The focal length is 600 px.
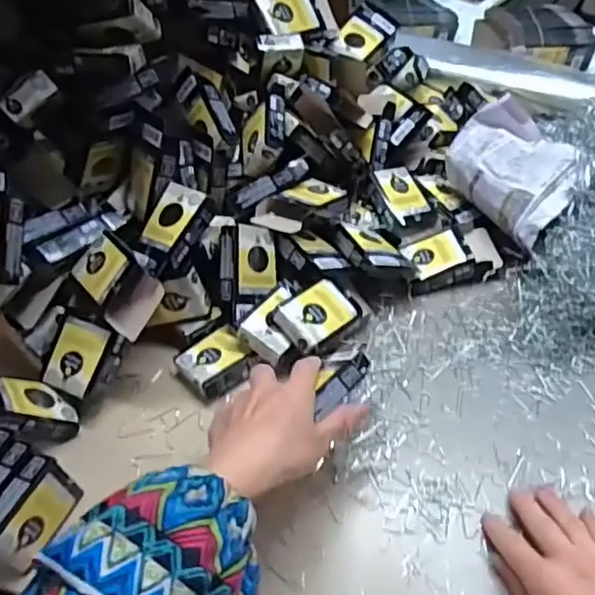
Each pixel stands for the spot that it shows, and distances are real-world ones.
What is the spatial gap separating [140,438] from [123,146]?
29.0cm

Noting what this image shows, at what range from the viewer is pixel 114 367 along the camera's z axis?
0.560 metres

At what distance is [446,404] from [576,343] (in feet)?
0.442

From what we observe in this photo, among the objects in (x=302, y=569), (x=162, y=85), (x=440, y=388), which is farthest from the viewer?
(x=162, y=85)

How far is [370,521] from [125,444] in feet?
0.743

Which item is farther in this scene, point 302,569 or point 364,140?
point 364,140

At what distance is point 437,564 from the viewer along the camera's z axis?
413 mm

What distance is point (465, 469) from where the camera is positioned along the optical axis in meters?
0.466

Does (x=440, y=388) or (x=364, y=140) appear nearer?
(x=440, y=388)

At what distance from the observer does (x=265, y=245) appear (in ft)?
1.951

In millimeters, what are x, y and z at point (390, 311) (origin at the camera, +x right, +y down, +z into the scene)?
(95, 16, 595)

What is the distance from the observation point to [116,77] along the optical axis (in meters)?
0.590

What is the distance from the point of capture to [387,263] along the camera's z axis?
0.586 m

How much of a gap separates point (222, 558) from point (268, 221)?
0.379 metres

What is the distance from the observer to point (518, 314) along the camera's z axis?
55.8 centimetres

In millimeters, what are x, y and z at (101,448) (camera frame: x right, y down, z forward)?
(-167, 132, 531)

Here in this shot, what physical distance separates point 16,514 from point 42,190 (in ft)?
0.964

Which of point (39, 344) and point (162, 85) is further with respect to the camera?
point (162, 85)

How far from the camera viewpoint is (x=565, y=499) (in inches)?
16.88

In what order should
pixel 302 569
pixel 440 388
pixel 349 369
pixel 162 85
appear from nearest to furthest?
pixel 302 569 < pixel 349 369 < pixel 440 388 < pixel 162 85

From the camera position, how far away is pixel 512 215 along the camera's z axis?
0.585 metres

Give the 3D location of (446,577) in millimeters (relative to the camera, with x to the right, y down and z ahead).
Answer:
(107, 202, 405)

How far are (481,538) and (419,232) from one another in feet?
1.124
